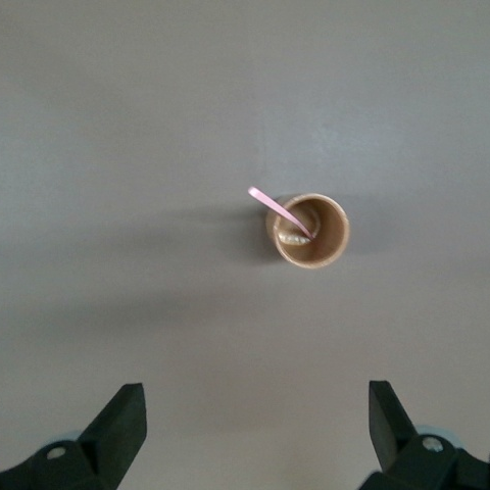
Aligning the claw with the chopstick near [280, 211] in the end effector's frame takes 10 mm to the right and 67 mm up.
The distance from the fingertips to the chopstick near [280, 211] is 254 mm.
